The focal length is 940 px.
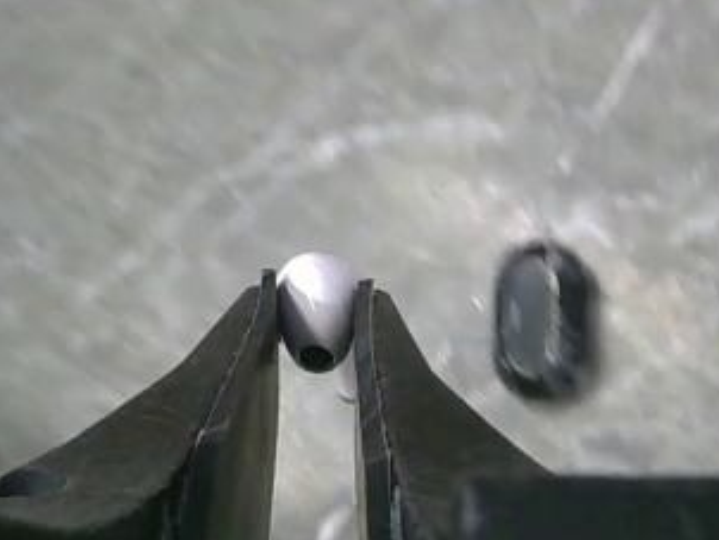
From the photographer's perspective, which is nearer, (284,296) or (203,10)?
(284,296)

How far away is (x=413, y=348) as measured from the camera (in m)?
0.12

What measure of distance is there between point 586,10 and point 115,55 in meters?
0.28

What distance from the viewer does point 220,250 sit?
0.49m

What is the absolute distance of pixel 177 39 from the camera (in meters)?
0.54

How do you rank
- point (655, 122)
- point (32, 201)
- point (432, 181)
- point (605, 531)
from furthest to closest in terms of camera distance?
point (32, 201) > point (432, 181) > point (655, 122) > point (605, 531)

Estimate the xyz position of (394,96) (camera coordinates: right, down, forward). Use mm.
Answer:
(17, -88, 469)

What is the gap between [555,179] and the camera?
423 millimetres

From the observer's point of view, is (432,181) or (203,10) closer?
(432,181)

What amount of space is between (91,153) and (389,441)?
49.1 cm

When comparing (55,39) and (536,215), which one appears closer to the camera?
(536,215)

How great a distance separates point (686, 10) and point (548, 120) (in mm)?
79

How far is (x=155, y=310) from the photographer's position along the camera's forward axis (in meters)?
0.50

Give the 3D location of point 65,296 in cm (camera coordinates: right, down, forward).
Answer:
(-16.5, 1.4, 52.5)

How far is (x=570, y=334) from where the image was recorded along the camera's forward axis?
1.250ft

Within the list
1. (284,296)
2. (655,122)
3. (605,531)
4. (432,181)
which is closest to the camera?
(605,531)

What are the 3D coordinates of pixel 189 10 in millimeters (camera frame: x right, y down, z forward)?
(-101, -154, 543)

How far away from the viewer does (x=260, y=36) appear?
1.686ft

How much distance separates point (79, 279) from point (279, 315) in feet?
1.34

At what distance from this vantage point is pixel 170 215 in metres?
0.51

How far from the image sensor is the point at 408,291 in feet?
1.44

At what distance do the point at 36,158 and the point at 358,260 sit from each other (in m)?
0.23

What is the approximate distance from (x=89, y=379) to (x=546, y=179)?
0.26 meters
